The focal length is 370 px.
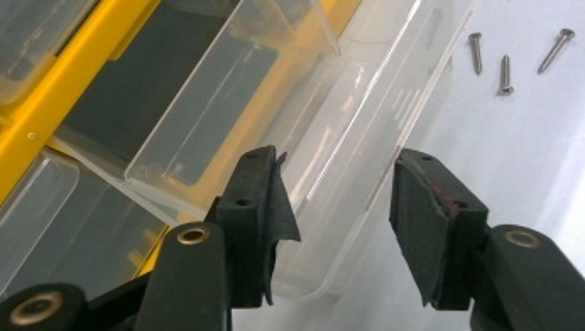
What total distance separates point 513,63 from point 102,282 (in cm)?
24.2

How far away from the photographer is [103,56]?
14.3 centimetres

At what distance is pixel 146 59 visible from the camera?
0.174 meters

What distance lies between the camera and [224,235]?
72 mm

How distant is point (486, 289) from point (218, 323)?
51 millimetres

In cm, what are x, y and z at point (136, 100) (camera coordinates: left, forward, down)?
(7.5, 17.6, -3.1)

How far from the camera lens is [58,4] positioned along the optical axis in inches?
5.24

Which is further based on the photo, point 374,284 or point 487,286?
point 374,284

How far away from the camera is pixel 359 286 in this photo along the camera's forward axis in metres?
0.176

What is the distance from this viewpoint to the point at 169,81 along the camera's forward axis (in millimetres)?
187

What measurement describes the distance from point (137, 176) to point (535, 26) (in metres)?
0.209

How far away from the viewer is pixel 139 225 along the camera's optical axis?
0.640 feet

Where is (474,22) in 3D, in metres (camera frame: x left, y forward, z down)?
(-0.105, 0.208, -0.083)

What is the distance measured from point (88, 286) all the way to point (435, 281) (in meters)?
0.174

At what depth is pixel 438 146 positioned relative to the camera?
0.616 feet

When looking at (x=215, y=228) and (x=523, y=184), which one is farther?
(x=523, y=184)

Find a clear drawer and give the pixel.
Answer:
(364, 127)

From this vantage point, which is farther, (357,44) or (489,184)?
(357,44)
